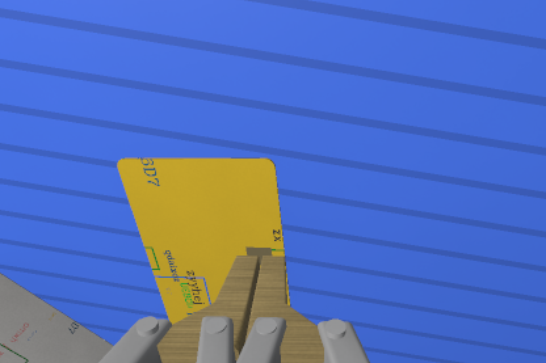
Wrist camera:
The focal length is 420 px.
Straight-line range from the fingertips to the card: 0.04m.
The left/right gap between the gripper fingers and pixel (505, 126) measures 0.07m right.
